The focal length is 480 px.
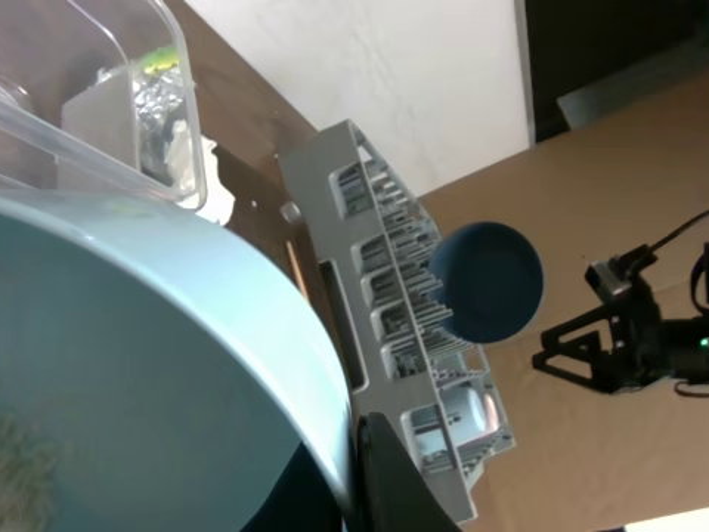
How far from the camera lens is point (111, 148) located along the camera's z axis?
24.4 centimetres

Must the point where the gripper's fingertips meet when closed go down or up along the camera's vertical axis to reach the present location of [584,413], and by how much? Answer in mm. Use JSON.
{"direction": "down", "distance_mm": 274}

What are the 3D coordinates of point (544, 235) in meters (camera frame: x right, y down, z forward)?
(0.430, -0.069, 1.089)

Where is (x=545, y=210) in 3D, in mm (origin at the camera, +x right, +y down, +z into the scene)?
(436, -126, 1095)

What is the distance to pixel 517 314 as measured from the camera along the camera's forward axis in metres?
0.783

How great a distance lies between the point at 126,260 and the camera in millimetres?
62

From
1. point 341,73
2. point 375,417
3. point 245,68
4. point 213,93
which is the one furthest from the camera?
point 341,73

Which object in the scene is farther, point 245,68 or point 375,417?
point 245,68

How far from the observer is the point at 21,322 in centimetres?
12.1

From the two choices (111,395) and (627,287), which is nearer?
(111,395)

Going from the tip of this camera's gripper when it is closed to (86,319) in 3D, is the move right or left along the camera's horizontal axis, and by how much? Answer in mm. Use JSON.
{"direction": "left", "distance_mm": 68}

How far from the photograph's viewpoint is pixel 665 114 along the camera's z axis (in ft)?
3.363

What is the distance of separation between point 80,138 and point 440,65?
0.635 m

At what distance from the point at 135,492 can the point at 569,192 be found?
3.665 ft

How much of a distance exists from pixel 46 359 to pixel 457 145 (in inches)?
39.19

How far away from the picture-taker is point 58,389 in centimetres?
12.8

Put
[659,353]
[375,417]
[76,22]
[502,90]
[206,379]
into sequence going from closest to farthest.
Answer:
[375,417] < [206,379] < [76,22] < [659,353] < [502,90]

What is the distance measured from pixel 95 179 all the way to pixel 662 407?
1.091m

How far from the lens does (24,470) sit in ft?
0.409

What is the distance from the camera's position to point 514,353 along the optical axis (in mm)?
1075

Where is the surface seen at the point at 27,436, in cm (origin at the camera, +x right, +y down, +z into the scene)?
(-8.8, 4.6, 12.7)

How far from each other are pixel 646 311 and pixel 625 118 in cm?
82.1

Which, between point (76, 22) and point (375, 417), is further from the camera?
point (76, 22)

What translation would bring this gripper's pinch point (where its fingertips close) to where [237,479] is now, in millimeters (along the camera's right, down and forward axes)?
(-30, 24, 33)

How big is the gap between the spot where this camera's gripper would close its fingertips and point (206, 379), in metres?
0.047

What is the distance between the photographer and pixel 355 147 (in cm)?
57.0

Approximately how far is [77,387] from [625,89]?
4.051 feet
